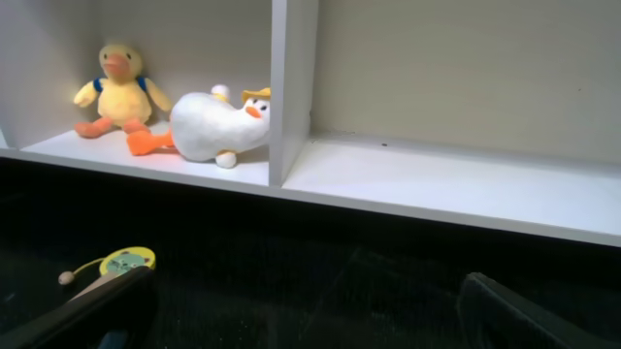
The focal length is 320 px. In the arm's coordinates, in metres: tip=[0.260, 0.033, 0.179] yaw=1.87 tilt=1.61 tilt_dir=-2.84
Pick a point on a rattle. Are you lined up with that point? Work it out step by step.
Rattle: at (117, 264)
Spot straight below the gripper: below the image
Error right in the image ≈ -0.194 m
Error up in the image ≈ 0.172 m
Image right, in the arm's axes = (cos(yaw), sin(yaw)) = (cos(1.87), sin(1.87)) = (-0.295, 0.956)
Image up, in the arm's axes = (-sin(yaw), cos(yaw)) = (-0.956, -0.295)
Move = error right × image right + error up × image up = -0.194 × (-0.295, 0.956) + 0.172 × (-0.956, -0.295) = (-0.107, -0.236) m
New position = tip + move = (0.260, 0.033) + (-0.107, -0.236) = (0.153, -0.203) m
Length of the move = √((-0.107)² + (-0.236)²) = 0.259 m
Lined up (within 0.02 m)? 0.259 ≥ 0.02, so no
